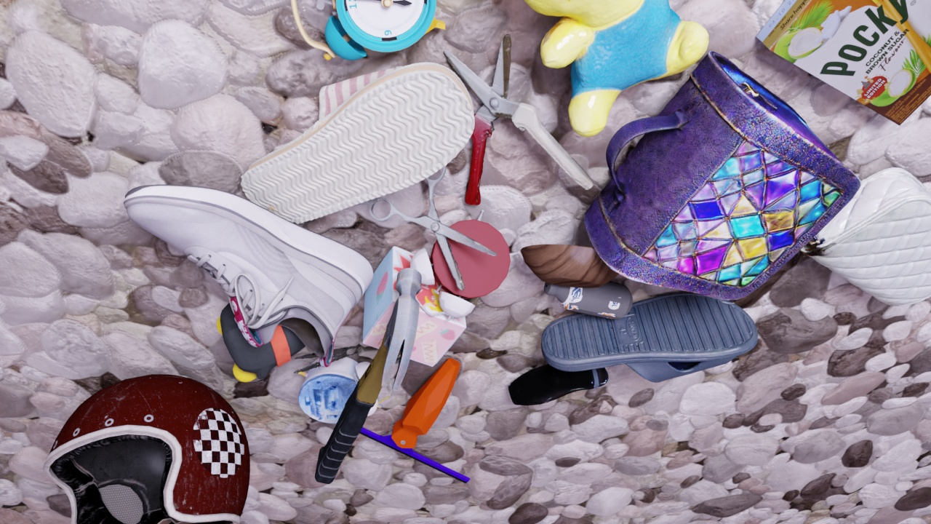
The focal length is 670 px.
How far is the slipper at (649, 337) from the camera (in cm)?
85.8
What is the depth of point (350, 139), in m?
0.625
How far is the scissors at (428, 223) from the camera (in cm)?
69.6
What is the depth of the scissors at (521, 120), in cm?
66.3
